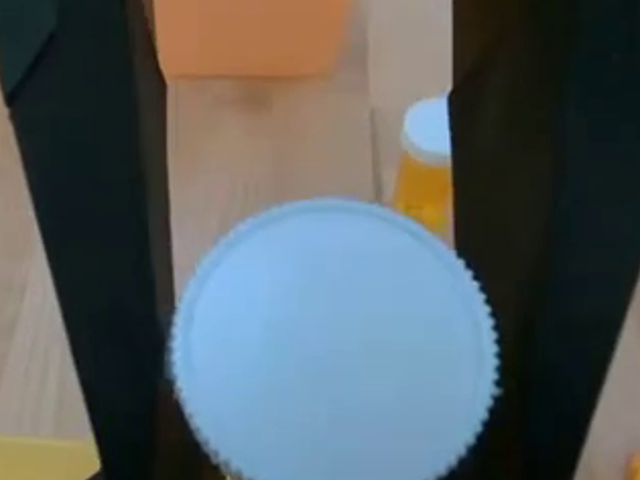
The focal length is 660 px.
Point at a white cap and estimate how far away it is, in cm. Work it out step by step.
Location: (336, 332)
Endpoints: (171, 355), (496, 355)
Span in pixels = 496 - 171 = 325 px
Physical span ≈ 2.5 cm
Depth = focal length × physical span / span in pixels = 660 × 2.5 / 325 = 5.1 cm
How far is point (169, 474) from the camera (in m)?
0.07
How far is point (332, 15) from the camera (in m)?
0.28
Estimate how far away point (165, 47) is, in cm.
30.3
